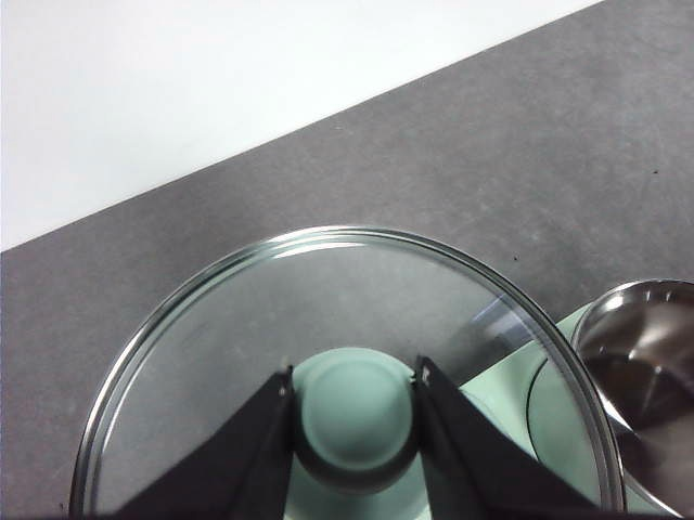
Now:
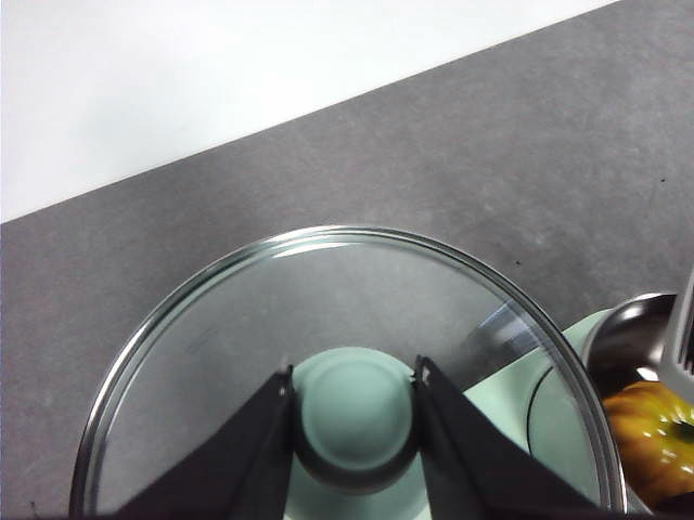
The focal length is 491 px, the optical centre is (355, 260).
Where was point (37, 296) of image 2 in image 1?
[57, 310]
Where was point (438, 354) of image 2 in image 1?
[440, 351]
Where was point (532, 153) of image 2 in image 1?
[526, 152]
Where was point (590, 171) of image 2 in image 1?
[583, 167]
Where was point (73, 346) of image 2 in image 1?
[93, 356]
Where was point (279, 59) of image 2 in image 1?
[276, 74]
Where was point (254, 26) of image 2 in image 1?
[251, 45]
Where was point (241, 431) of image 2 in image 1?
on the gripper
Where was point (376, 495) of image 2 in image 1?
moved
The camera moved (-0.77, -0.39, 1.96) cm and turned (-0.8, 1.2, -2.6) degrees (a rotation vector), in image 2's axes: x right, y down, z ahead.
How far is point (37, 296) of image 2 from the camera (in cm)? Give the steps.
Match in image 1: (57, 310)
Lens distortion: small
Without the rotation = (57, 310) rotated by (0.8, -1.2, 2.6) degrees = (41, 290)
Disparity in y = 290 - 296 = -6 px, too small to triangulate
Depth ≈ 44.7 cm
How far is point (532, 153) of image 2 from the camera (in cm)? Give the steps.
Match in image 1: (526, 152)
Lens distortion: small
Without the rotation = (526, 152) rotated by (0.8, -1.2, 2.6) degrees = (520, 153)
Disparity in x = 520 - 532 = -12 px
Pixels from centre = 520 - 355 = 165 px
Depth = (focal length * move right - pixels from centre * move ahead) / disparity = (491 * (-0.77) - 165 * 1.96) / (-12) = (-378.07 - 323.4) / (-12) = -701.47 / (-12) = 58.5 cm
